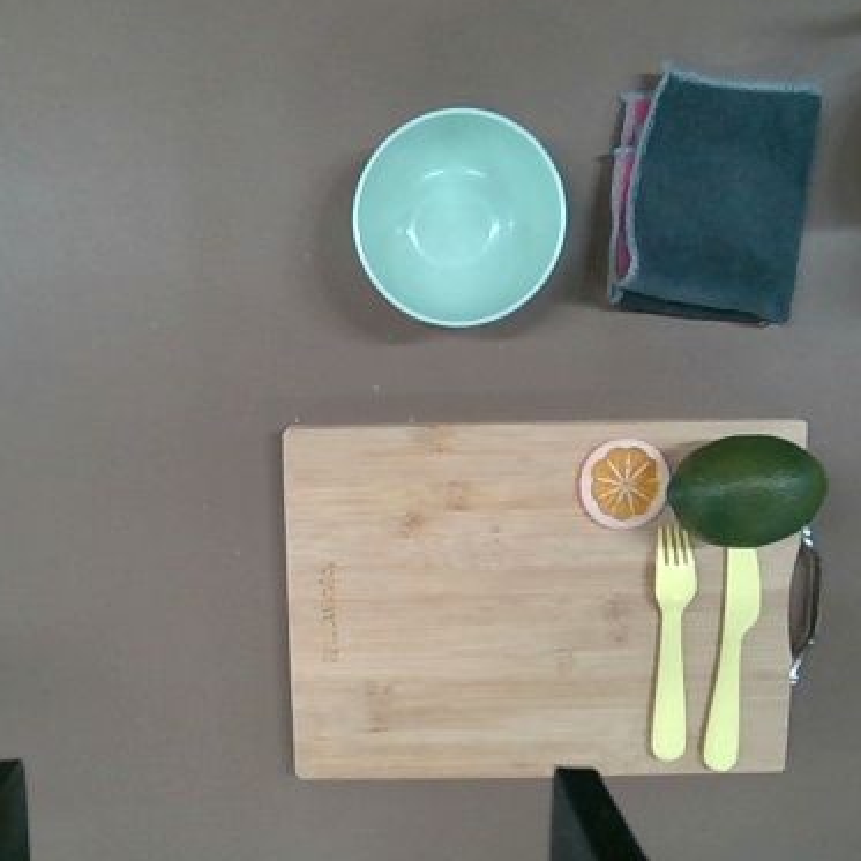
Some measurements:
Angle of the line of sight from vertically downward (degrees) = 8°
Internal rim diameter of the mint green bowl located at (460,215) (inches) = 4.3 inches
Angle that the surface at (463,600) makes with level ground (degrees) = 0°
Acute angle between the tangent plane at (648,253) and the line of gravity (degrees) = 57°
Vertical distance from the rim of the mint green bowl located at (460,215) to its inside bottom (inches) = 1.7 inches
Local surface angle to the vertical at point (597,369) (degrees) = 90°
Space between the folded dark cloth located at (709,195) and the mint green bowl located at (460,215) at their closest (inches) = 1.4 inches
